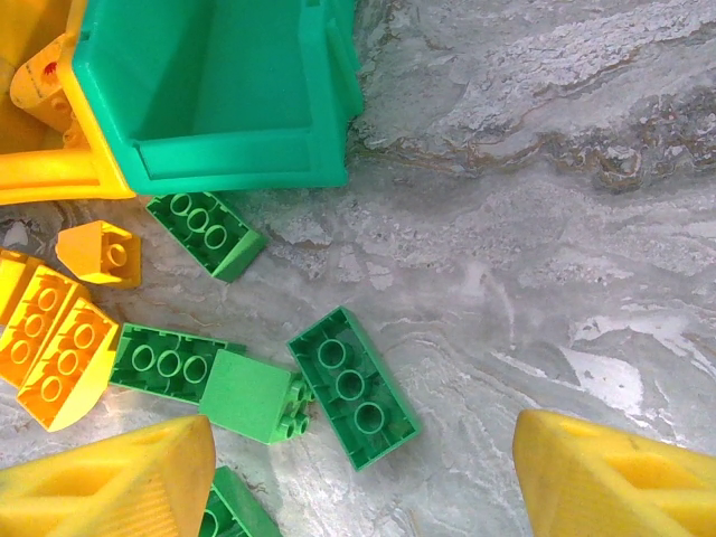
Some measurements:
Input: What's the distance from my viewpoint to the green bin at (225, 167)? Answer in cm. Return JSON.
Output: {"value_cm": 21.8}
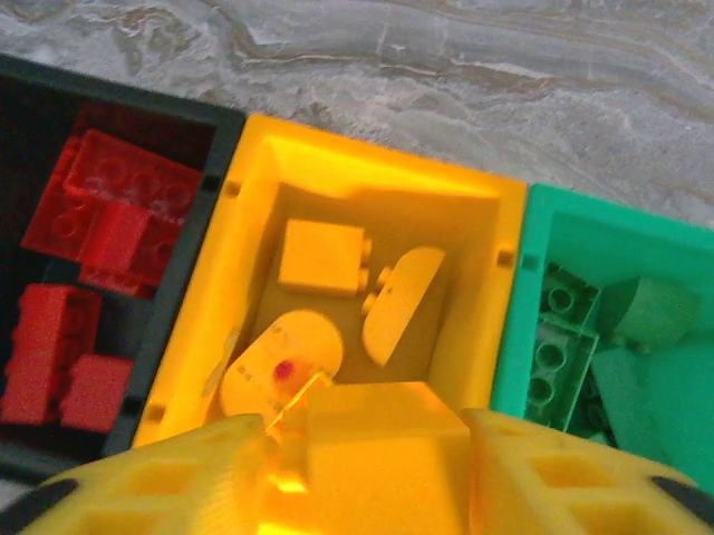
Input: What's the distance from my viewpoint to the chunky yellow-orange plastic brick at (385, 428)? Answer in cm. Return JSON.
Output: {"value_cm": 7.8}
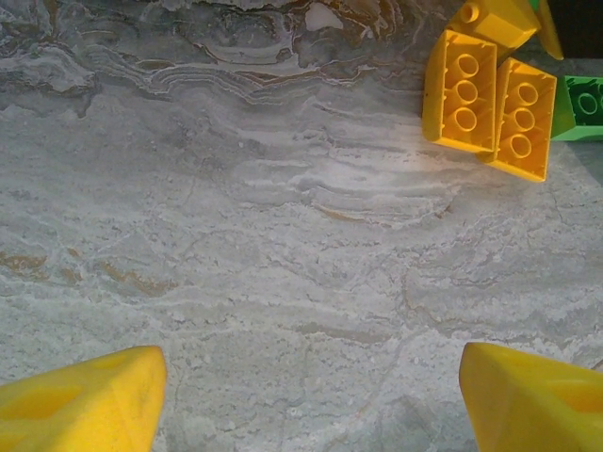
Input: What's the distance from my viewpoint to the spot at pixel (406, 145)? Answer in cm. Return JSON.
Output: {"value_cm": 20.3}
